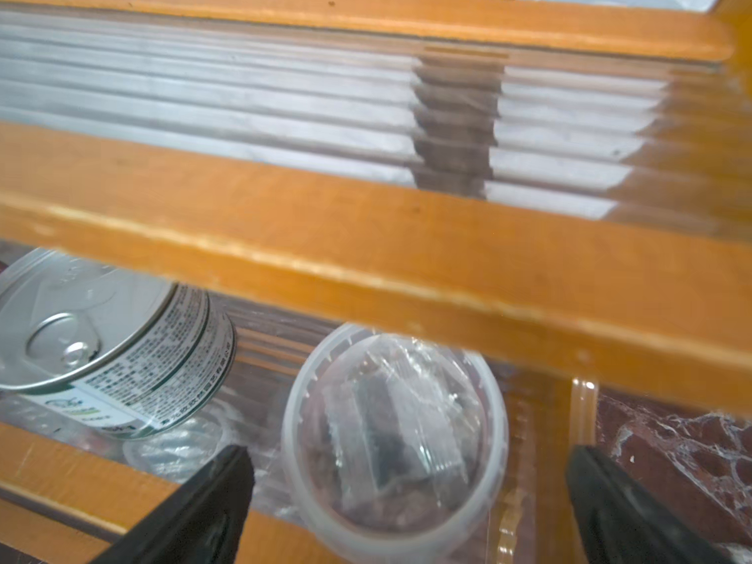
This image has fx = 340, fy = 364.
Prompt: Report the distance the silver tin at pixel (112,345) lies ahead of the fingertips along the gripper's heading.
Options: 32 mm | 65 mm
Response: 32 mm

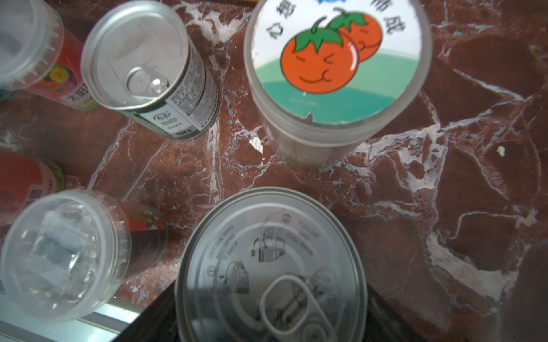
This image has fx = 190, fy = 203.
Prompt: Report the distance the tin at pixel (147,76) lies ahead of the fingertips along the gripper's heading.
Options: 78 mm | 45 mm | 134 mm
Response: 78 mm

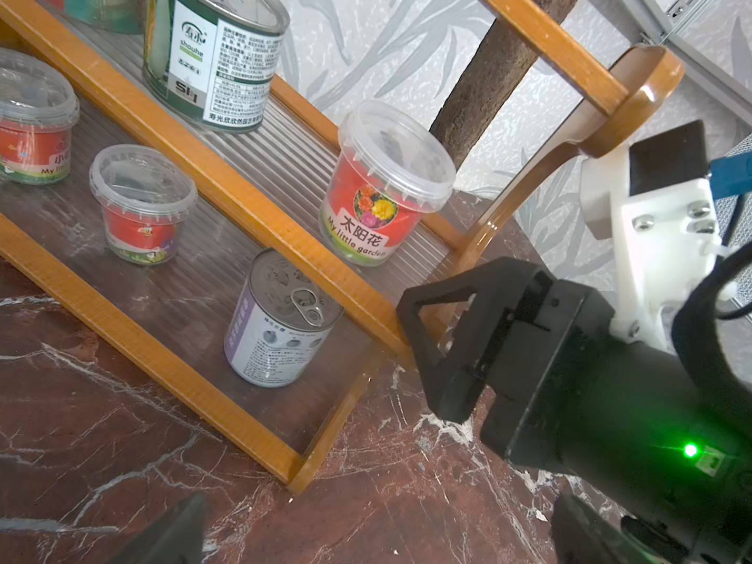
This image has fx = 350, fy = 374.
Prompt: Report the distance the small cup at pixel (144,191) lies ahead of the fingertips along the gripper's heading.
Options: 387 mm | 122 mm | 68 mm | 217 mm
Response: 217 mm

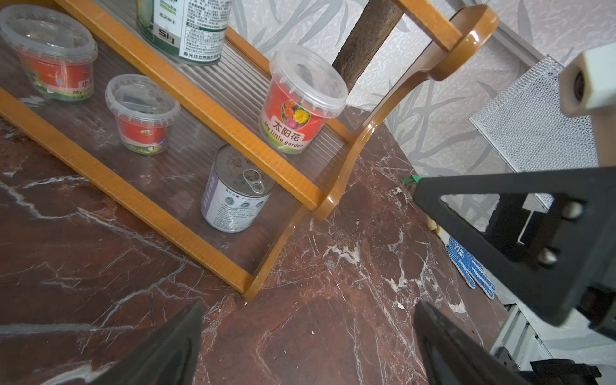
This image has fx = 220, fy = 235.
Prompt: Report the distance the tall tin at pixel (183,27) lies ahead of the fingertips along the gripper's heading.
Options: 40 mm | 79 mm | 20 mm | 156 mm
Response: 156 mm

